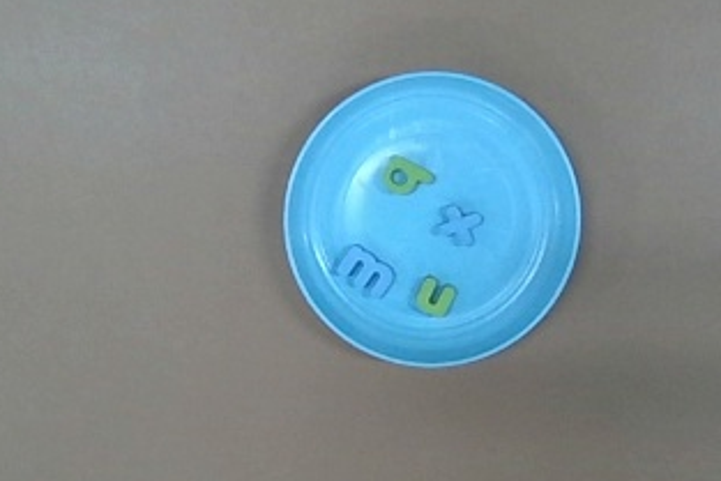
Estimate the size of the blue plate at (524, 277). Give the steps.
Physical size: about 20.0 cm
Edges: (284, 219), (581, 219)
Size in the image = 581 - 284 = 297 px
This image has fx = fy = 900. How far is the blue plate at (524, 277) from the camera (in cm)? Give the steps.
Distance from the camera = focal length * physical size / size in the image = 900 * 20.0 / 297 = 60.6 cm
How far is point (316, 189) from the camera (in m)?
0.610
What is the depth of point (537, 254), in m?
0.618
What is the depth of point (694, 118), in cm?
61.9
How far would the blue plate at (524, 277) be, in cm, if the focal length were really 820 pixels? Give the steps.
Distance from the camera = focal length * physical size / size in the image = 820 * 20.0 / 297 = 55.2 cm
